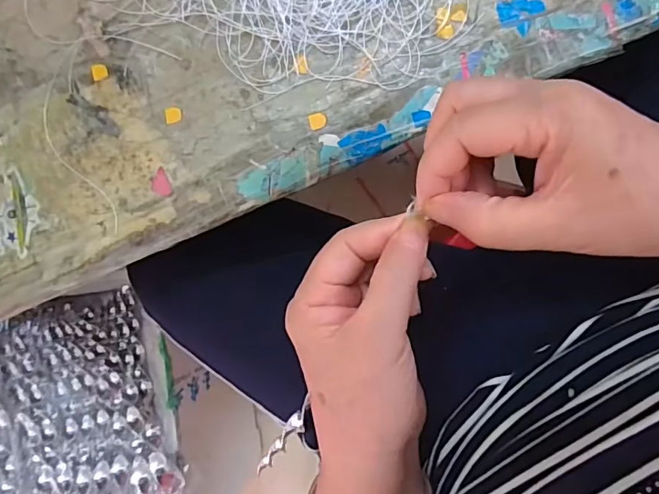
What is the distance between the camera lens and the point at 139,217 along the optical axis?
33.9 centimetres

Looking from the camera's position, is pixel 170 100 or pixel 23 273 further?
pixel 23 273

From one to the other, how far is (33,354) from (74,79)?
21.13 inches

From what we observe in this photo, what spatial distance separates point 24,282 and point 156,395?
436 mm

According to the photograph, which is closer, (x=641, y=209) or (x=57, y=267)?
(x=641, y=209)

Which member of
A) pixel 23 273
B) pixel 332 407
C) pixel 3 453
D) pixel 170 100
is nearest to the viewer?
pixel 332 407

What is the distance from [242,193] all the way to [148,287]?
15.9 cm

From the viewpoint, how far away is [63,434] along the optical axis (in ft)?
2.378

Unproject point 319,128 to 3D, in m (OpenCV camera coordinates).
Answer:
(-0.005, -0.078, 0.302)

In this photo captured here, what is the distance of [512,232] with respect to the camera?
0.604ft

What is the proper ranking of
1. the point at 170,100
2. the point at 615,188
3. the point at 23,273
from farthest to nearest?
the point at 23,273, the point at 170,100, the point at 615,188

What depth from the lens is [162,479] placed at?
2.427 ft

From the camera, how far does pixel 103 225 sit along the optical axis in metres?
0.346

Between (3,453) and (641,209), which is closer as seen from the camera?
(641,209)

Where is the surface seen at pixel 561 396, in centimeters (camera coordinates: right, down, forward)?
(10.6, 6.6, 21.7)

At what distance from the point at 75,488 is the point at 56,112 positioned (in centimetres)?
56.9

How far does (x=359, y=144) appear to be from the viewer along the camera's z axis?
0.300m

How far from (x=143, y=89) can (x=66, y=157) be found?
74mm

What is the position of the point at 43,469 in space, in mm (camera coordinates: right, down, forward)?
(-379, 292, 721)

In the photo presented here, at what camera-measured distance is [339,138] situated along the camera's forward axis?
30.0cm

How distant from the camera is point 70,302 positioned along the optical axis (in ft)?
2.646

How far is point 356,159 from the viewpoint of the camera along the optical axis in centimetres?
30.6

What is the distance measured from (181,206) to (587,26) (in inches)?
11.16
